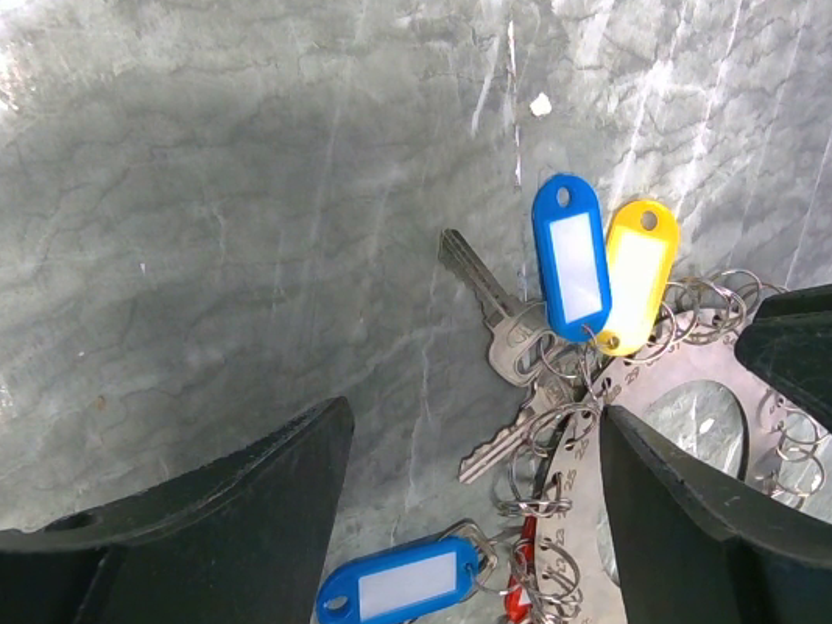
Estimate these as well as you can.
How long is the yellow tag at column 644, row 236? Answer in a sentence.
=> It's 49 millimeters long.
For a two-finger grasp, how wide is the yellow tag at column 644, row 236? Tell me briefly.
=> About 18 millimeters.
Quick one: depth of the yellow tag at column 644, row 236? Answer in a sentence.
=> I'd estimate 188 millimeters.
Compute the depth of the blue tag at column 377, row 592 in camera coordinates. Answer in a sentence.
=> The camera is 170 millimeters from the blue tag at column 377, row 592.
